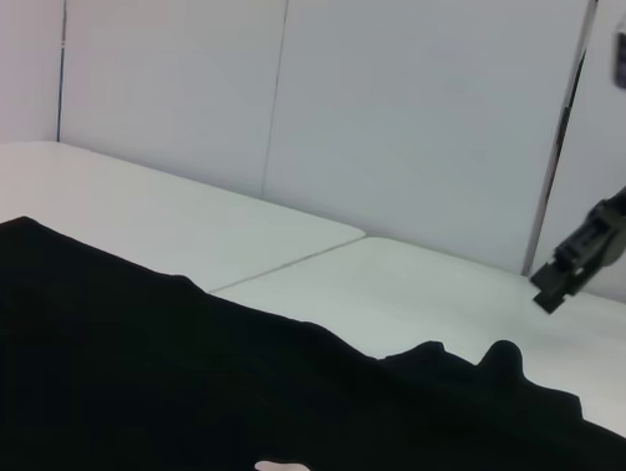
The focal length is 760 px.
Operator: Estimate the distance from the camera to the pale wall at pixel column 428, row 97. Give it in inches. Return JSON.
Robot: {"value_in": 36.0}
Operator: Can you tell how far pixel column 421, row 441 is from the camera? Give it in inches. Return JSON.
Robot: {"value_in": 18.5}
Operator: Farther one, pixel column 325, row 237 or the shirt at pixel column 118, row 384? Return JSON.
Robot: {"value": "pixel column 325, row 237"}
Operator: Is the camera more than 30 inches away from pixel column 420, row 441? Return JSON.
Robot: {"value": false}
